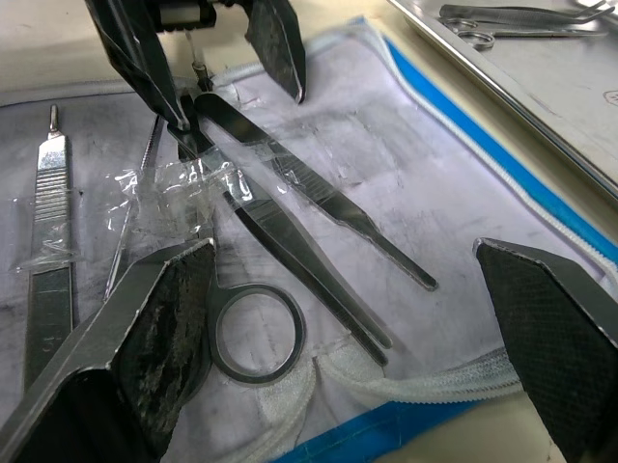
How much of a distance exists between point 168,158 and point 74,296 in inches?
2.18

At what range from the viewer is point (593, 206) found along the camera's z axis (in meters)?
0.12

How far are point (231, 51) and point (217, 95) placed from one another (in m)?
0.04

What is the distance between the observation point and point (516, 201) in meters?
0.12

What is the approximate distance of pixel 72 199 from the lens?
0.384 ft

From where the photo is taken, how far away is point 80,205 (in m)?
0.12

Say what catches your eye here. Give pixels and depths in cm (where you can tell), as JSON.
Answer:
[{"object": "ring handle", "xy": [258, 332]}, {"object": "instruments", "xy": [280, 213], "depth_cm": 12.0}]

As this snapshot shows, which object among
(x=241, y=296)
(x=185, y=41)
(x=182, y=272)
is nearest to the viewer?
(x=182, y=272)

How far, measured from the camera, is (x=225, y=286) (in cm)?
10.7

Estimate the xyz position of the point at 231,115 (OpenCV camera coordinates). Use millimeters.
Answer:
(-30, -43, 146)

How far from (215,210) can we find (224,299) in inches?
1.18

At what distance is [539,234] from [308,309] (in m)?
0.07

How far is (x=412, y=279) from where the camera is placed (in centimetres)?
10.8

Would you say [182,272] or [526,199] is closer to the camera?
[182,272]

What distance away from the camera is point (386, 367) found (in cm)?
9.3

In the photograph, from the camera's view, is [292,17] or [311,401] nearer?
[311,401]

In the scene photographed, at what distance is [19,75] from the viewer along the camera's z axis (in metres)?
0.16

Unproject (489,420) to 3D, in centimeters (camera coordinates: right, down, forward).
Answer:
(4.3, 4.6, 8.9)
